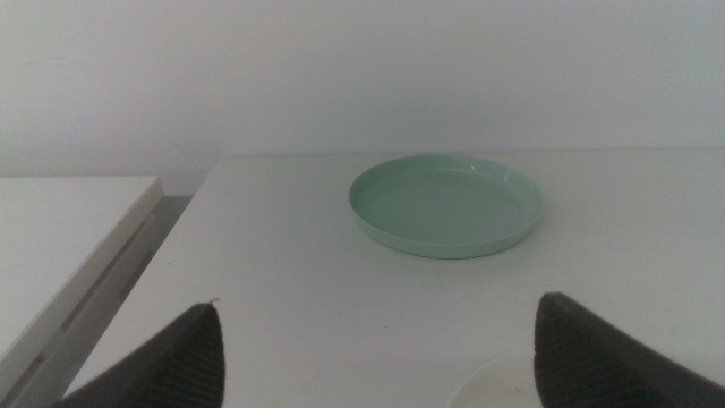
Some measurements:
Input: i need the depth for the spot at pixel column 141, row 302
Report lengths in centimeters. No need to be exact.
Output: Around 40 centimeters.
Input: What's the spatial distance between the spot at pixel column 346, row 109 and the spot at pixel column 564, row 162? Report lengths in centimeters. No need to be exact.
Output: 26 centimeters or so.
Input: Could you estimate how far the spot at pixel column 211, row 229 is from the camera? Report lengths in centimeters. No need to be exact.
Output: 49 centimeters or so.
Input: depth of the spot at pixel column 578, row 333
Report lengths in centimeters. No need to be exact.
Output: Estimated at 10 centimeters.
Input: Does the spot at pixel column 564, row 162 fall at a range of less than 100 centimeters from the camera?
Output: Yes
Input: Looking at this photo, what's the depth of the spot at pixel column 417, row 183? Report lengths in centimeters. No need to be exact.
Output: Its depth is about 56 centimeters.
